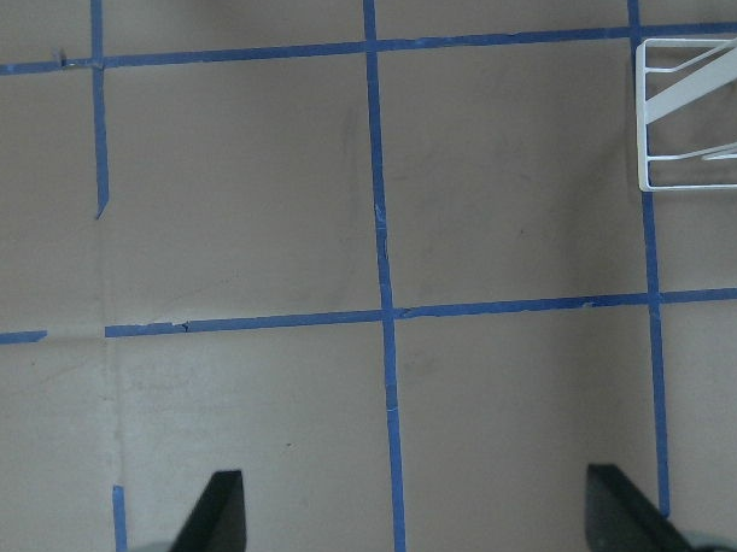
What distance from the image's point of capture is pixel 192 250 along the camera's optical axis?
0.496 meters

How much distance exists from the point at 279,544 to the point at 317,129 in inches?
14.58

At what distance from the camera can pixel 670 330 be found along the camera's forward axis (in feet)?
1.628

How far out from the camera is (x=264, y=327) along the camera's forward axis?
496 millimetres

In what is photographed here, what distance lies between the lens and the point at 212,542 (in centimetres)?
11.8

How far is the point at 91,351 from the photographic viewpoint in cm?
49.5

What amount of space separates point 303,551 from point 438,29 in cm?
48.0

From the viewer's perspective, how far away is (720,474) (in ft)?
1.628

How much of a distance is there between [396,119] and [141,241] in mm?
250

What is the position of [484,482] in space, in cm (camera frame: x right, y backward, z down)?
(10.3, -49.6, 18.4)

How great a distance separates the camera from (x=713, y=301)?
49.6 centimetres

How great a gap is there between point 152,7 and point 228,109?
0.113 m

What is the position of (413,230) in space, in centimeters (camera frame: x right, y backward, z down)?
(4.0, -49.6, -4.0)

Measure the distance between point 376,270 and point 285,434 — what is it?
16.7 centimetres

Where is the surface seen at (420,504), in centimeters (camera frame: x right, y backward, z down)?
(4.6, -49.6, 20.3)

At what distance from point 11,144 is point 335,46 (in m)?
0.301

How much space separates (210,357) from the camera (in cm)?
49.6

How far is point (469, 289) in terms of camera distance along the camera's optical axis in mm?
496
